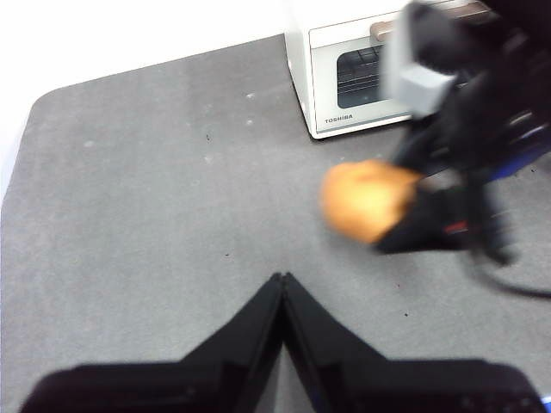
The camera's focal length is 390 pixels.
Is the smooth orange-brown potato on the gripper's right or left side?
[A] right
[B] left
A
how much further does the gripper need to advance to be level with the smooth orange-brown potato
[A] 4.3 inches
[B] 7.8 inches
B
